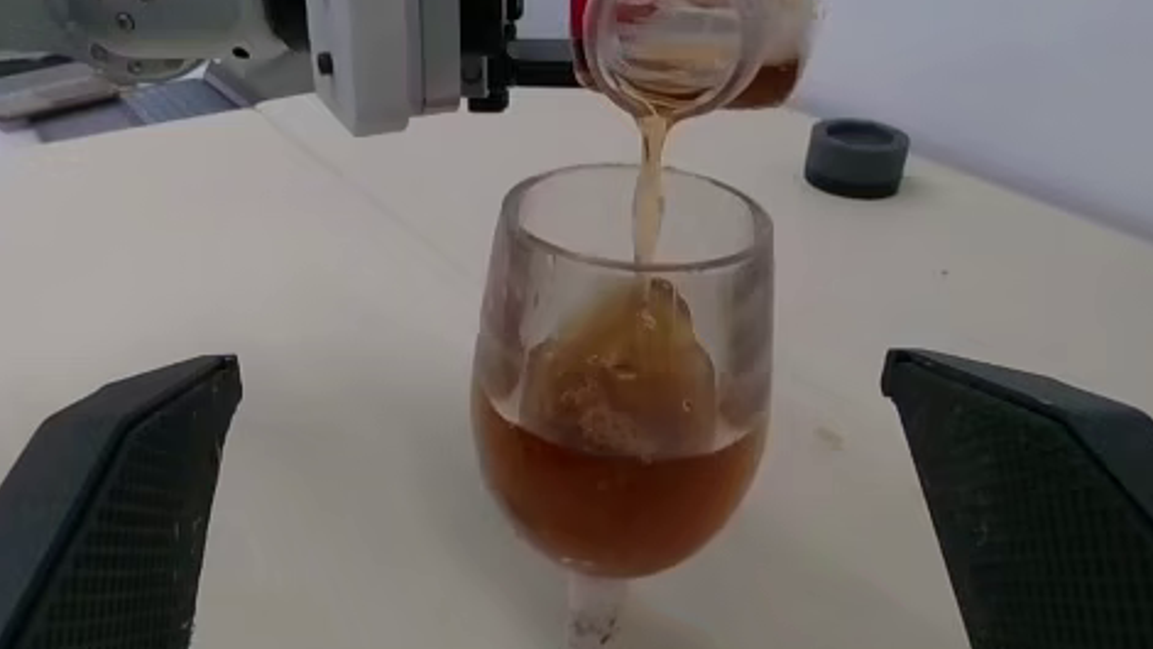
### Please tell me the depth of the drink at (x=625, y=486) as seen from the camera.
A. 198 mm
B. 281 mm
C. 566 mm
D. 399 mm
A.

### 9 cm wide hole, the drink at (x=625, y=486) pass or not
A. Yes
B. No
A.

